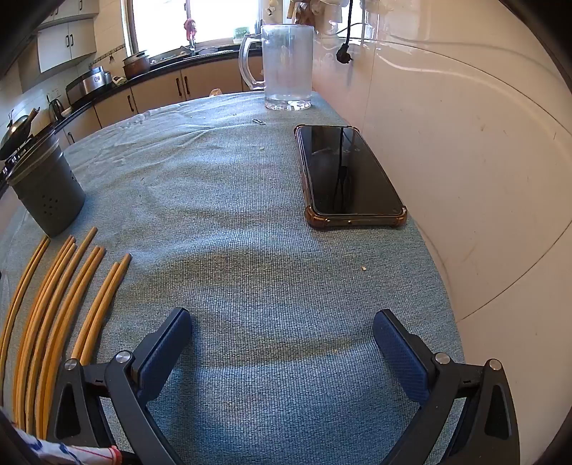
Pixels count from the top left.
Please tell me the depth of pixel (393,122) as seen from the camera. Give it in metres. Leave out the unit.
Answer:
0.311
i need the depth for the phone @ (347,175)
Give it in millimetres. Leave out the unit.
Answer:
173
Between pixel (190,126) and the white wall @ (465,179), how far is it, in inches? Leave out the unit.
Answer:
15.0
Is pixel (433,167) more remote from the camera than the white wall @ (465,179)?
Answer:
yes
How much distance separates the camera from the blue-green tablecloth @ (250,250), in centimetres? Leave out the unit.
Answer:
13.8
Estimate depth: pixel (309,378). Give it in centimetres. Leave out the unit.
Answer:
9.2
